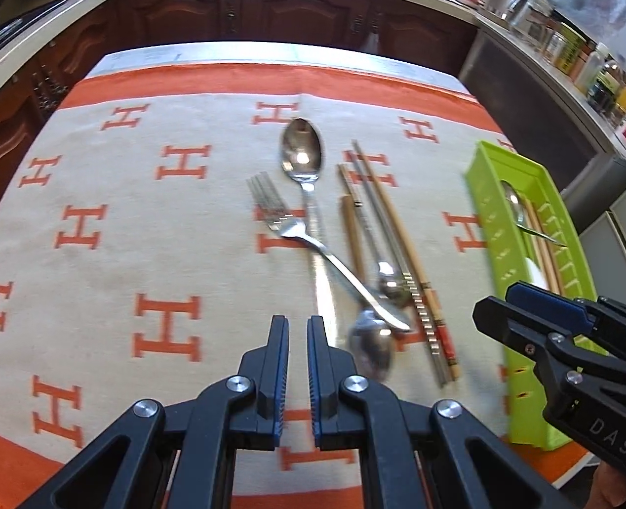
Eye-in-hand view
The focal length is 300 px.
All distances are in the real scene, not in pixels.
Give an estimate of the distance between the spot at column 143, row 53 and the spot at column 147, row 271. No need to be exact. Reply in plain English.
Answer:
Around 41 cm.
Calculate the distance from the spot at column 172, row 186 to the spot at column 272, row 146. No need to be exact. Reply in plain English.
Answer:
~10 cm
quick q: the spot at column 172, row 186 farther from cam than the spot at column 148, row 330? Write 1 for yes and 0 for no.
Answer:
1
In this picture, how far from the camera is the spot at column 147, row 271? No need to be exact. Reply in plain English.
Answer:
19 cm or so.
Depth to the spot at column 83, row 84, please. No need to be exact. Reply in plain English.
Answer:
It's 30 cm away.
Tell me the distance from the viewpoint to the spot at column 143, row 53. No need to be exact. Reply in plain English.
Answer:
36 cm or so.
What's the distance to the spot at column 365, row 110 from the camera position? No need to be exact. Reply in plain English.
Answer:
Depth: 34 cm.
